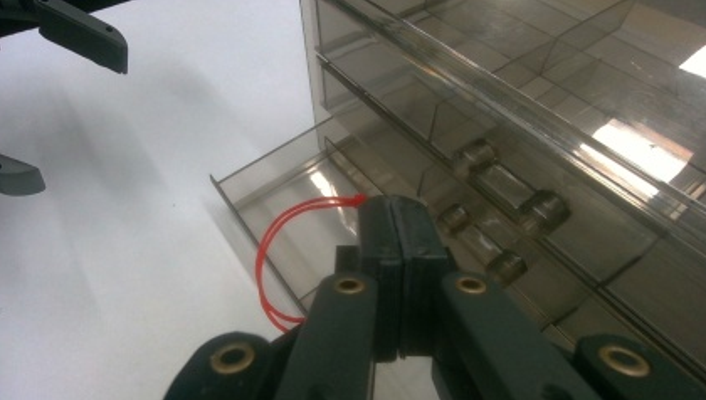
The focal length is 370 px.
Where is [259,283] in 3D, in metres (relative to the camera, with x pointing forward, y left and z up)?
(0.176, 0.045, -0.040)

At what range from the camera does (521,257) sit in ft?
0.412

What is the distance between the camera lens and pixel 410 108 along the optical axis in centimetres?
13.8

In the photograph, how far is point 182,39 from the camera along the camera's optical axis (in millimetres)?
314

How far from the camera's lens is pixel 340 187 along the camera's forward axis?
21.6cm

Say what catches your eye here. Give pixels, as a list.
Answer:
- rubber band [274,257]

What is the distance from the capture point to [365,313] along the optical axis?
0.062 metres

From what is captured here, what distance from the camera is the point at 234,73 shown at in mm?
286

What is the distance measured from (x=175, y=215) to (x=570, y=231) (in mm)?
195

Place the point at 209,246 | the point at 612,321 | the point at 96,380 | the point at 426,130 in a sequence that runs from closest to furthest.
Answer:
the point at 612,321, the point at 426,130, the point at 96,380, the point at 209,246

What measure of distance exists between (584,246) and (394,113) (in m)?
0.083

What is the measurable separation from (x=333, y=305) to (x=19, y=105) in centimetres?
32.7

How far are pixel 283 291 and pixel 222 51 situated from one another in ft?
0.723

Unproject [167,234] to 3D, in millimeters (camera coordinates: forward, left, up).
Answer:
(202, 103, -19)

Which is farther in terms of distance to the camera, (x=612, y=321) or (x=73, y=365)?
(x=73, y=365)

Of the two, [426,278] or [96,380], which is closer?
[426,278]

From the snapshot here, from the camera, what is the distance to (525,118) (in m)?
0.097

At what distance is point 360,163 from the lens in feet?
0.658
